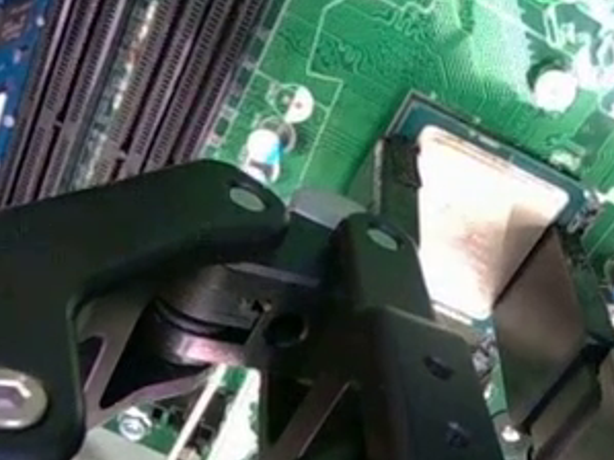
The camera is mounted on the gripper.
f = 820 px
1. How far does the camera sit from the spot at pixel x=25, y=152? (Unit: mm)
161 mm.
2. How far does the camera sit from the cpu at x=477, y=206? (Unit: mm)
150 mm.
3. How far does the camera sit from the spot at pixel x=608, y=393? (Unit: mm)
113 mm.
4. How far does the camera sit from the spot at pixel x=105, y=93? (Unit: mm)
156 mm.
